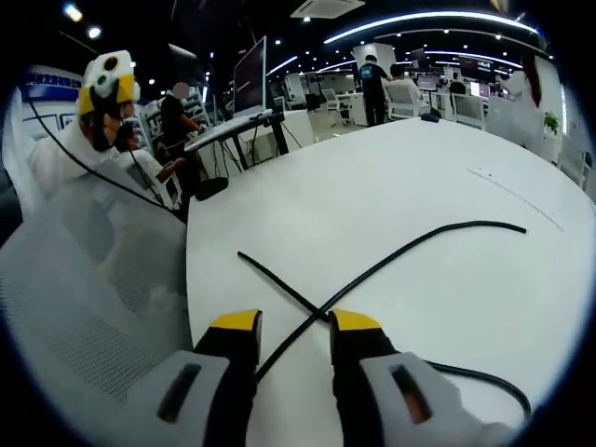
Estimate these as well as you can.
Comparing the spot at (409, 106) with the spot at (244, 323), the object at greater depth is the spot at (409, 106).
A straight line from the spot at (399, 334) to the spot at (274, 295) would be 14 cm long.
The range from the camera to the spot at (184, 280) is 27 cm.
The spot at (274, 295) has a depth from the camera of 20 cm.
